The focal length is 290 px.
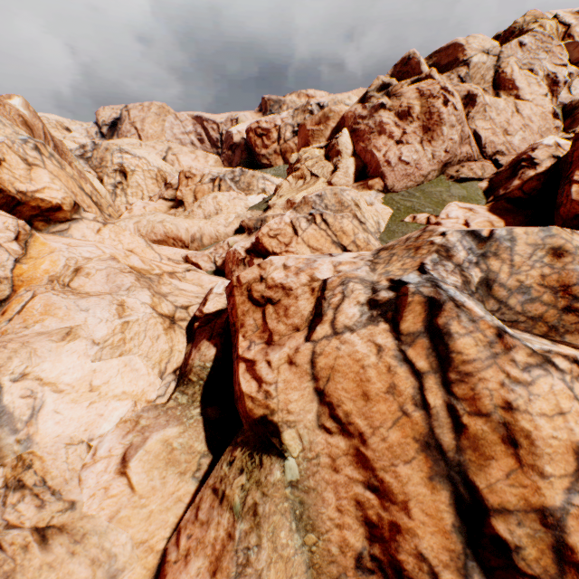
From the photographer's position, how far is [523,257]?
264 inches

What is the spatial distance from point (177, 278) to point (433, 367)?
12.0m

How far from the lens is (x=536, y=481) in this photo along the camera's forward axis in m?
4.89

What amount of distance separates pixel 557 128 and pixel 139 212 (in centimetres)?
4121

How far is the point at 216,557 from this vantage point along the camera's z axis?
5590mm

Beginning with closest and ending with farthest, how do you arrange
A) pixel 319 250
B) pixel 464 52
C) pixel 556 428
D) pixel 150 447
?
pixel 556 428, pixel 150 447, pixel 319 250, pixel 464 52

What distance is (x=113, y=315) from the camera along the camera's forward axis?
9.70m

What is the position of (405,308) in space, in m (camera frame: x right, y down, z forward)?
(2.53, 0.42, 6.31)

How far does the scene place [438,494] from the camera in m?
5.42

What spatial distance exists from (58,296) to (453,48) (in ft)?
89.4

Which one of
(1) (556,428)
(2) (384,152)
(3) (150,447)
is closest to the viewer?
(1) (556,428)

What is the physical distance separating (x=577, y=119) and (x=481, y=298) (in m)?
23.8

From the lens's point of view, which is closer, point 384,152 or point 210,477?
point 210,477

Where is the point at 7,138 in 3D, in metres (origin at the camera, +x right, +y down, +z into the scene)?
(-12.97, -6.93, 13.32)

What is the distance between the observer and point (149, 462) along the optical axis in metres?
7.50

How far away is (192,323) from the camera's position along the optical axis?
11172 mm

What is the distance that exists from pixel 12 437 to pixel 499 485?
10774 millimetres

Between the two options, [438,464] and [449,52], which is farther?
[449,52]

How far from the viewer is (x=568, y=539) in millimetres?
4625

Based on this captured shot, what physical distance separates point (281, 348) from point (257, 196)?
59.9 feet

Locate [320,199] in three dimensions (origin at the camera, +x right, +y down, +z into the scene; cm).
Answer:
(155, -446, 1436)

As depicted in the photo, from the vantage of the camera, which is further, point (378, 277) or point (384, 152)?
point (384, 152)

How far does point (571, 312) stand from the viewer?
5.88 meters
